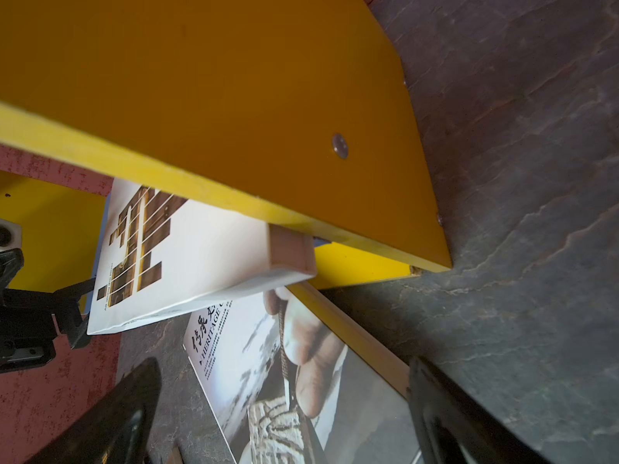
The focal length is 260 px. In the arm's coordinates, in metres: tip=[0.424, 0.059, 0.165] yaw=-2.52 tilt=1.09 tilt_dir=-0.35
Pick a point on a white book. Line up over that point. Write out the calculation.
White book: at (185, 255)
Going straight down, the gripper lands at: (434, 355)
Offset right in the picture ≈ -0.042 m
Offset up in the picture ≈ 0.045 m
Picture right, in the arm's axes = (cos(yaw), sin(yaw)) = (cos(-2.52), sin(-2.52)) = (-0.813, -0.582)
Picture up, in the arm's axes = (-sin(yaw), cos(yaw)) = (0.582, -0.813)
Move = offset right × picture right + offset up × picture up = -0.042 × (-0.813, -0.582) + 0.045 × (0.582, -0.813) = (0.060, -0.012) m
Target = tip + move = (0.424, 0.059) + (0.060, -0.012) = (0.484, 0.047) m
Distance to move = √(0.060² + (-0.012)²) = 0.061 m
Already lined up (within 0.02 m)? 0.061 ≥ 0.02, so no
